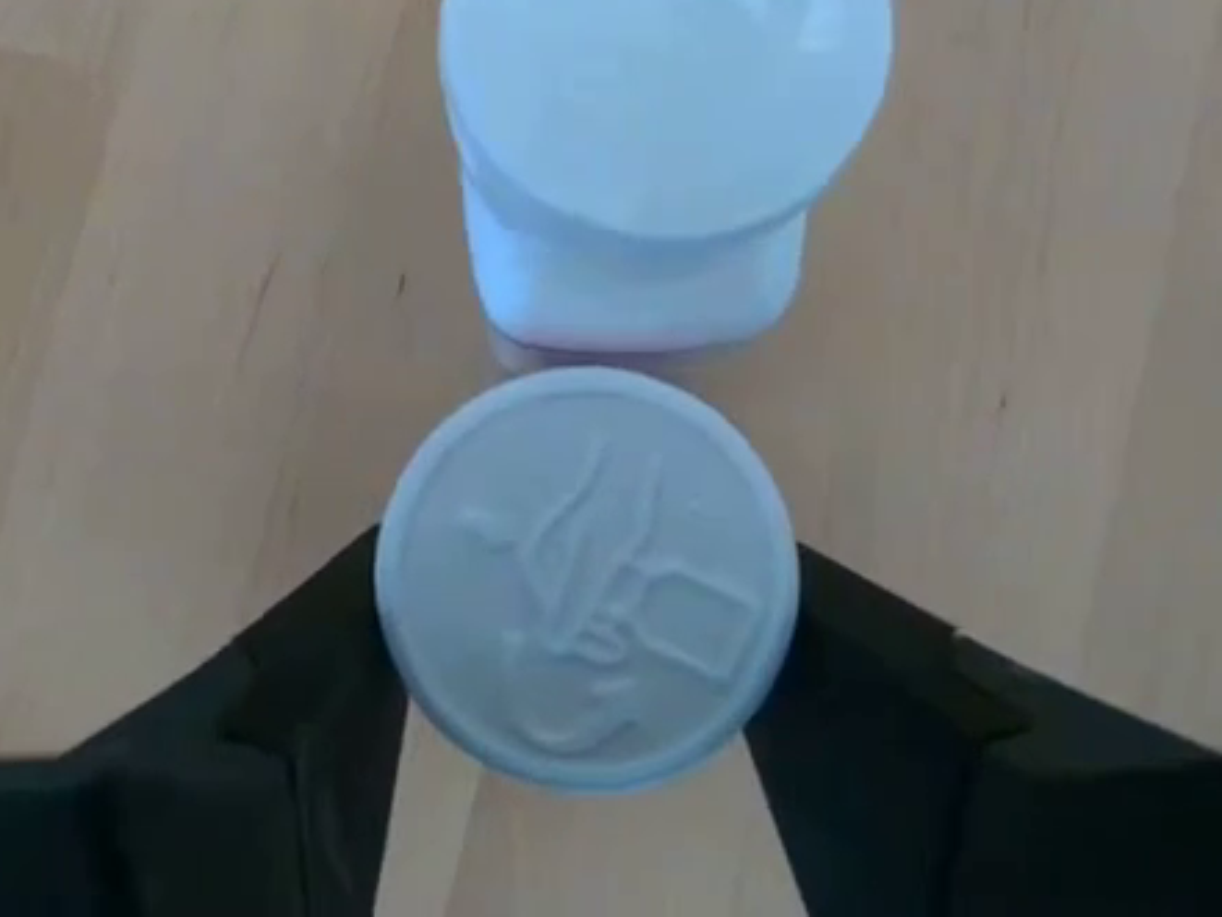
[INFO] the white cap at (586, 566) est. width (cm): 3.5
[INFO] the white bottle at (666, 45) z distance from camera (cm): 7.3
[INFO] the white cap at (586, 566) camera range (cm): 7.3
